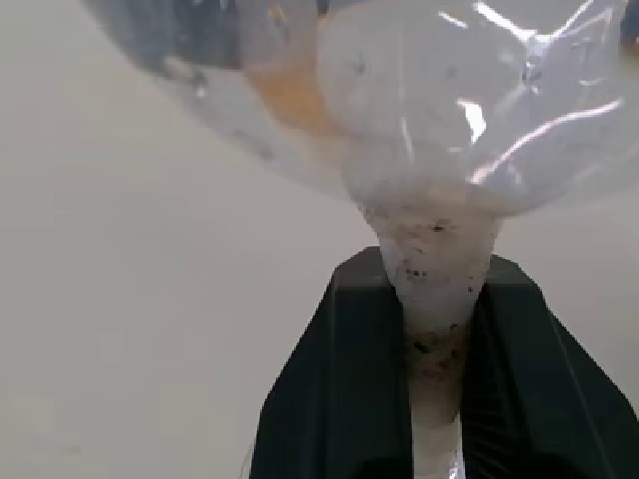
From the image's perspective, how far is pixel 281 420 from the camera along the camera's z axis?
0.065 m

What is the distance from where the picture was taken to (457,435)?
3.45 inches

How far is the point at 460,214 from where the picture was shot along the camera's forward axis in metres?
0.065

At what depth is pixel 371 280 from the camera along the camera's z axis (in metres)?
0.076

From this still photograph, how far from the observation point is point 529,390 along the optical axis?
0.065 meters

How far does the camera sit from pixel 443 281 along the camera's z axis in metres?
0.072

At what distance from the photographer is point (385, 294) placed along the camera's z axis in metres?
0.074

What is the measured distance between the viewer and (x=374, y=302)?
0.073m

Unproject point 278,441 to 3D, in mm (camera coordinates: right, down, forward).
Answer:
(-4, 20, 63)

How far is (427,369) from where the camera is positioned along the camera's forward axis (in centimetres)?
8.0

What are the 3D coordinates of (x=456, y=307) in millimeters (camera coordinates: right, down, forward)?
(16, 8, 75)
